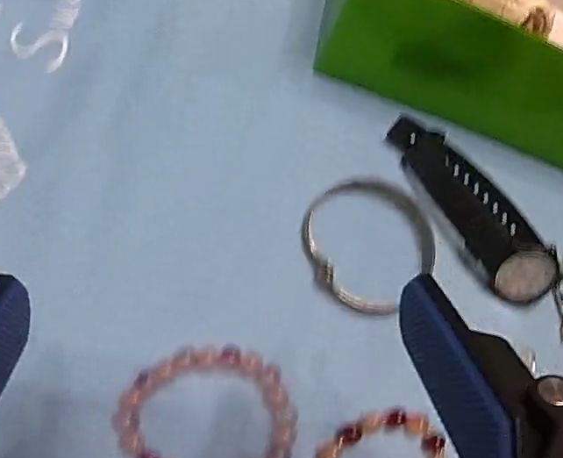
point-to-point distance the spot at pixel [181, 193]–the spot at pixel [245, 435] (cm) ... 9.8
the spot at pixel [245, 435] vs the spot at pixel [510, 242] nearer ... spot at pixel [245, 435]
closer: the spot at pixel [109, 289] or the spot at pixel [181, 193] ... spot at pixel [109, 289]
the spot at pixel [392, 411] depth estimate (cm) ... 19.4
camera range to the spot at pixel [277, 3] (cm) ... 29.1
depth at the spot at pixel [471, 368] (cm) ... 9.0
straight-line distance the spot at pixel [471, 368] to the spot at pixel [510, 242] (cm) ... 14.7
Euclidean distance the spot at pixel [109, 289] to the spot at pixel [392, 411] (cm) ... 11.4
